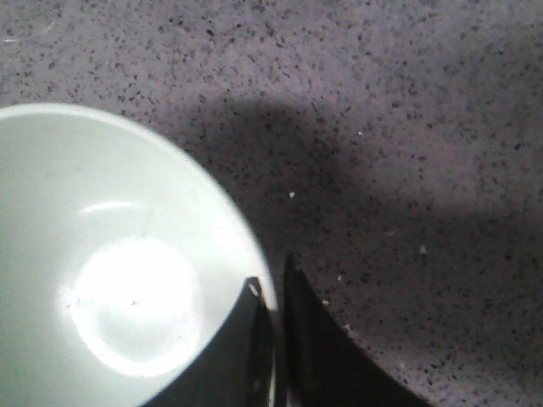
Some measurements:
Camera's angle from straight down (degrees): 18°
